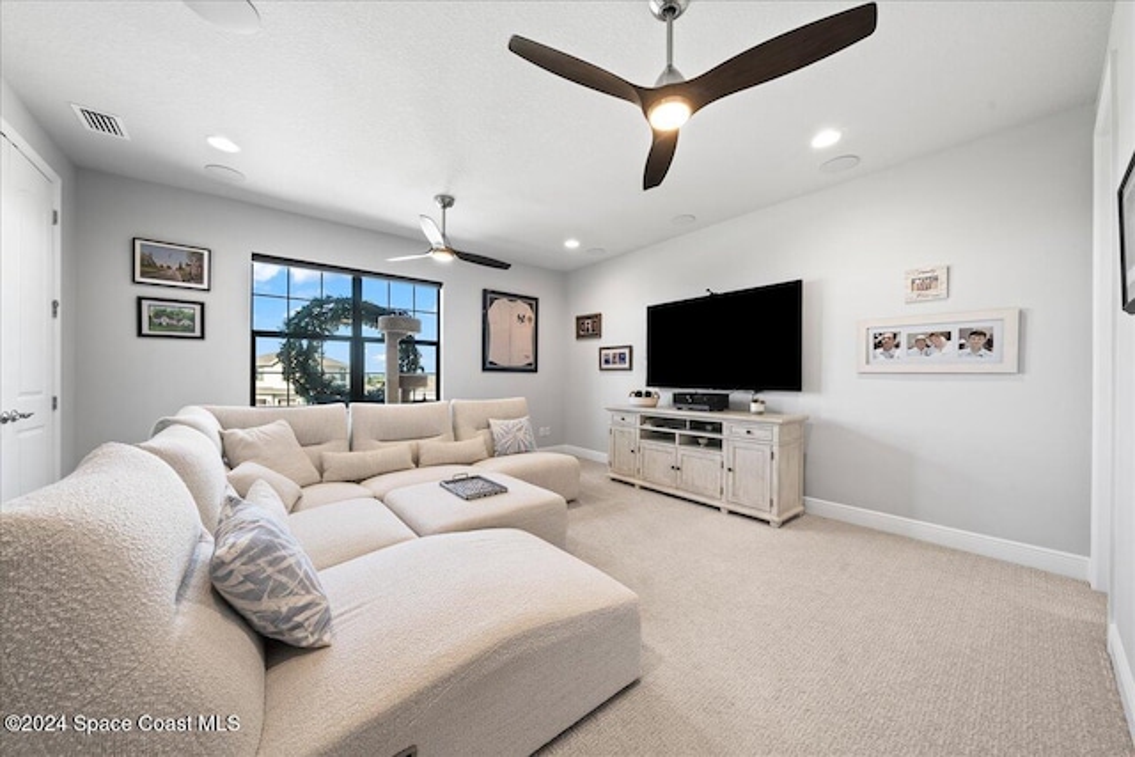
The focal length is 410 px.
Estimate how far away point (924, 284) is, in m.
2.839
